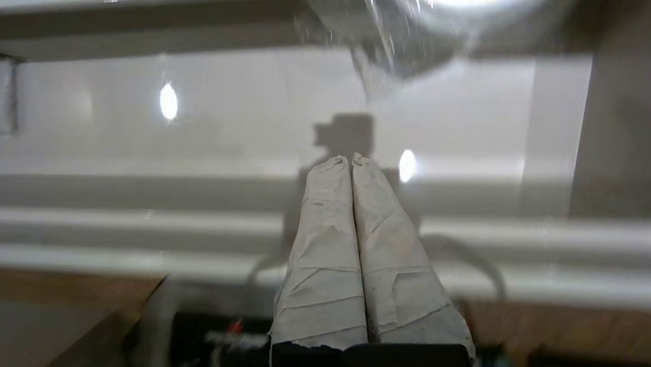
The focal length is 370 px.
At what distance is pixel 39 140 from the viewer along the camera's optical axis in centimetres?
51.2

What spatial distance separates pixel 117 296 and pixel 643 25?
1243mm

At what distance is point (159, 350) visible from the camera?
748 mm

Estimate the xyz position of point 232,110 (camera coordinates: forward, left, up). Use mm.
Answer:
(453, 117, 91)

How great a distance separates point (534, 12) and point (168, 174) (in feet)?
1.503

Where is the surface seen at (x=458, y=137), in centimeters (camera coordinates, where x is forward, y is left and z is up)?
(42.2, -15.4, 5.3)

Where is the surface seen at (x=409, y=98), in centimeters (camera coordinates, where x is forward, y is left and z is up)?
(41.9, -9.7, 9.7)

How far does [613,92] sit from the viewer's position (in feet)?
1.130

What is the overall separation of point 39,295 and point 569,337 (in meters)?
1.488

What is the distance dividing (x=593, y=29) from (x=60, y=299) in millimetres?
1392

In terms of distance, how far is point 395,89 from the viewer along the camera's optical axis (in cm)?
41.8

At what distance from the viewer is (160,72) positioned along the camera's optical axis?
0.454 metres

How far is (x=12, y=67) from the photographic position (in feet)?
1.601

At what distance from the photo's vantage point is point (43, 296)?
1.084m

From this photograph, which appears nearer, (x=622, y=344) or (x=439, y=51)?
(x=439, y=51)

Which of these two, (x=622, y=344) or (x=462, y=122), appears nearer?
(x=462, y=122)

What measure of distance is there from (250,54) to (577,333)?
96.0 cm

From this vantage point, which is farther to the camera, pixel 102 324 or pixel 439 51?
pixel 102 324

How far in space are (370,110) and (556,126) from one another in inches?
8.08

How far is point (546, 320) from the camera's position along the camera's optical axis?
0.865m

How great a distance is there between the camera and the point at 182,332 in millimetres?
736
